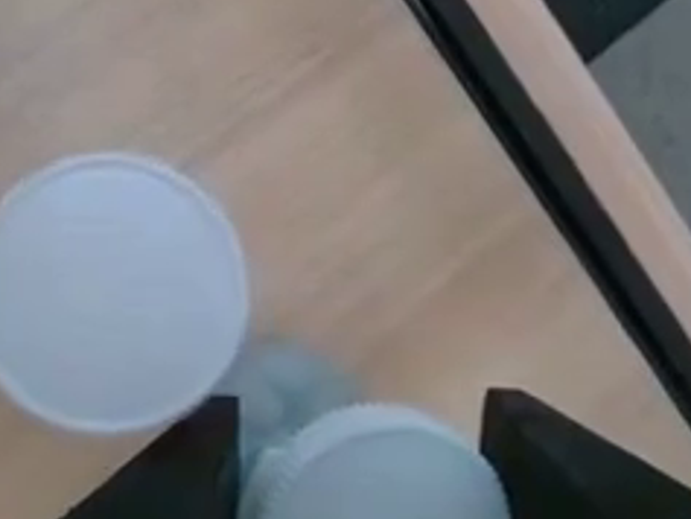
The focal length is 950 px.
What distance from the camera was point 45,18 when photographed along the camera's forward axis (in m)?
0.144

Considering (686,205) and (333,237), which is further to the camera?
(686,205)

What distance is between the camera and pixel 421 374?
0.533 ft

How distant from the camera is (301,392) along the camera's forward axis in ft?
0.494

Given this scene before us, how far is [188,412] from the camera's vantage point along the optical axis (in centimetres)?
9.5

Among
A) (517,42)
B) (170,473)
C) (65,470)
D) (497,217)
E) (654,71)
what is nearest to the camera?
(170,473)

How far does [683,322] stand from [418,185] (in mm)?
78

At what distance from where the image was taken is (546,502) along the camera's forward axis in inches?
3.32

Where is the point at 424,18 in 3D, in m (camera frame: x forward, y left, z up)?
(0.170, -0.013, 0.042)

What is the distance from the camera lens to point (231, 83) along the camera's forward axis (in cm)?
15.3

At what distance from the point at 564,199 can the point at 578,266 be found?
0.021m

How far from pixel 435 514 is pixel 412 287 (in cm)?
7.3

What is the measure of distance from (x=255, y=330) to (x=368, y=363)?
0.020 metres

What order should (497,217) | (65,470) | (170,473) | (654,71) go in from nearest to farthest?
(170,473) → (65,470) → (497,217) → (654,71)

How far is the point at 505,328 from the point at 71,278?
0.097 metres

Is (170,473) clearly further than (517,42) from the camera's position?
No

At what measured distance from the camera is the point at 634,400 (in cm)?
17.4

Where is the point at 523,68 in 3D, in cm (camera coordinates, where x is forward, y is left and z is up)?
(19.5, -3.5, 3.8)

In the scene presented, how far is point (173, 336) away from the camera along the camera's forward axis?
0.293 ft

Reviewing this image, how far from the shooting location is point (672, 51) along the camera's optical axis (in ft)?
3.948

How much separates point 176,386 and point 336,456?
17 millimetres

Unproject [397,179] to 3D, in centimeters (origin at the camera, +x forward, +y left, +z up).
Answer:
(16.1, -0.8, 1.3)

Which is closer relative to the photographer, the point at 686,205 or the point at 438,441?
the point at 438,441
